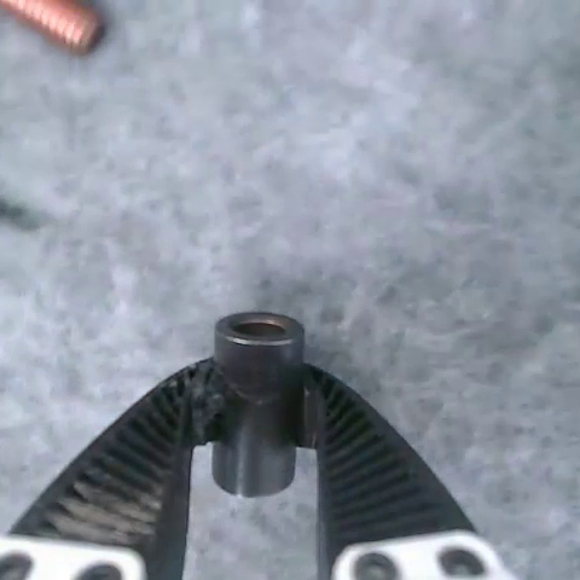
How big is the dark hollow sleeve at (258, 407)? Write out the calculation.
Physical size ≈ 3.8 cm
Edges: (258, 497), (260, 313)
Apparent size = √((260 - 258)² + (497 - 313)²) = 184 px
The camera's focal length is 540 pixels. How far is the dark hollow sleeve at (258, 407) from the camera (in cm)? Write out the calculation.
Distance = focal length × physical size / apparent size = 540 × 3.8 / 184 = 11.2 cm
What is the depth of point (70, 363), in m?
0.126
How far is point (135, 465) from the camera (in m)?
0.091
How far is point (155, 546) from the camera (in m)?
0.077
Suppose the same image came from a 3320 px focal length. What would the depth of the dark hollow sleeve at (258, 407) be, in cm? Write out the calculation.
Distance = focal length × physical size / apparent size = 3320 × 3.8 / 184 = 68.6 cm
